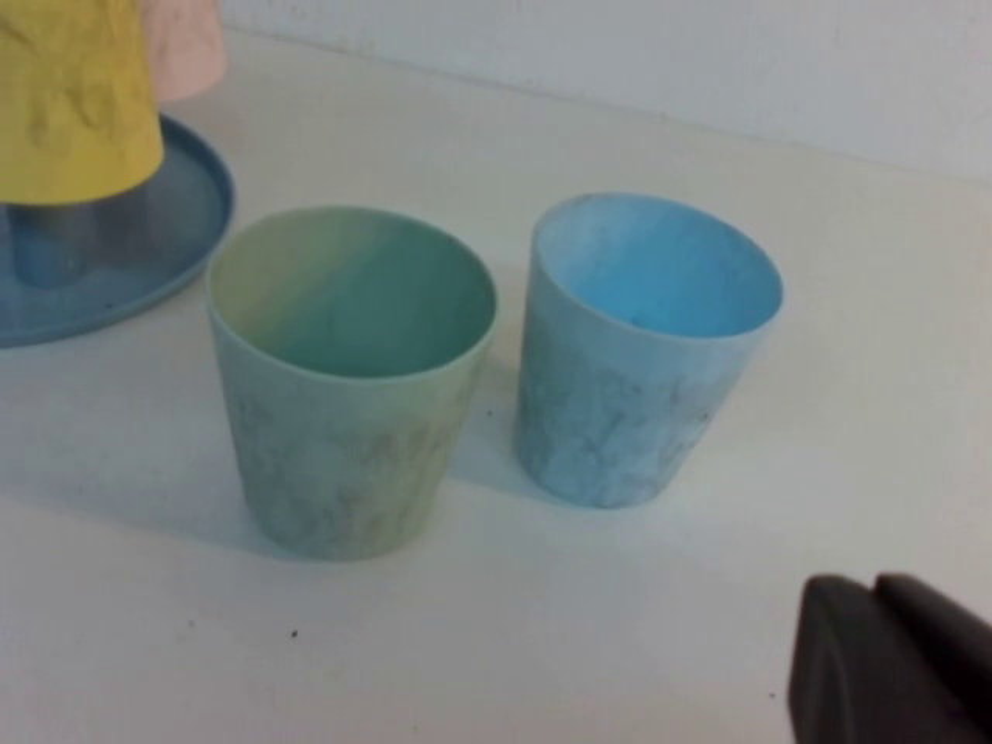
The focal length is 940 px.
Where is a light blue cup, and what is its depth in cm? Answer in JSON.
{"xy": [644, 357], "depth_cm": 27.4}
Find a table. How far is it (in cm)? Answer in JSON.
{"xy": [622, 622], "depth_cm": 29.6}
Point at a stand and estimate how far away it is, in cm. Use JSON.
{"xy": [115, 256], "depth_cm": 38.2}
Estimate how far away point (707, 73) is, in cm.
57.2
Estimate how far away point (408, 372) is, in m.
0.31
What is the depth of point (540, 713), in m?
0.27
